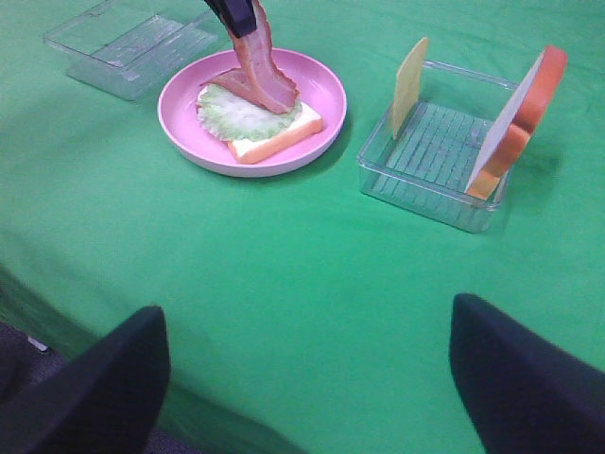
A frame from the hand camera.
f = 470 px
how far away is the plate @ (325,95) from the camera in this shot
Answer in a sentence.
The camera is separated from the plate @ (325,95) by 55.0 cm.
What is the depth value of the spot at (443,19)? Answer in a sentence.
The spot at (443,19) sits 69.2 cm from the camera.
How much further away from here is the spot at (98,97) than the spot at (498,152)? Answer in a sentence.
The depth of the spot at (98,97) exceeds that of the spot at (498,152) by 15.6 cm.
Range to the spot at (442,318)? Answer in a sentence.
In this image, the depth of the spot at (442,318) is roughly 38.3 cm.
depth check: the spot at (371,35) vs the spot at (208,289), which is farther
Answer in a sentence.
Of the two, the spot at (371,35) and the spot at (208,289), the farther is the spot at (371,35).
How far would I have to move to get from the spot at (371,35) to the spot at (442,318) in a straight line? Answer in a sentence.
distance from the spot at (371,35) to the spot at (442,318) is roughly 43.1 cm
Please report the distance between the lens and the spot at (252,393). Answer in a sentence.
From the viewpoint of this photo, the spot at (252,393) is 34.5 cm away.
If you stretched a string from the spot at (252,393) straight to the spot at (98,97), how long would it be? Answer in a sentence.
The straight-line distance between the spot at (252,393) and the spot at (98,97) is 40.2 cm.
